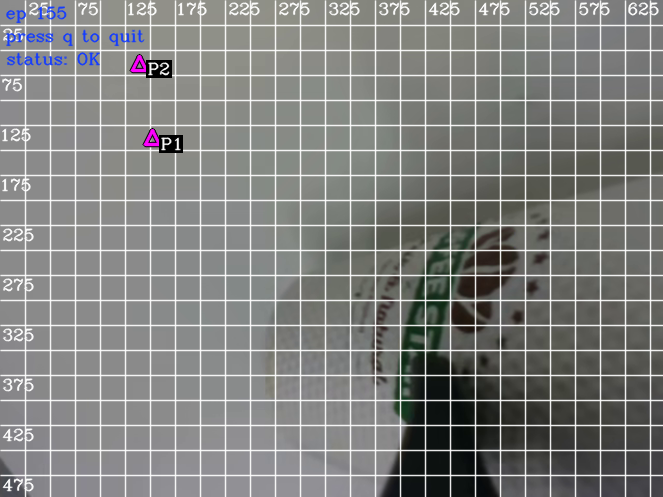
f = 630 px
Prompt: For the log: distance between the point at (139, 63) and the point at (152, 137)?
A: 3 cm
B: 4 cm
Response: A

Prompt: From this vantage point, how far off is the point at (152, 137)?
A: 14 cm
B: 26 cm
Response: B

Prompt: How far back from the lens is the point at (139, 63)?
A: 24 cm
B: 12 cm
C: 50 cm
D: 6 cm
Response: A

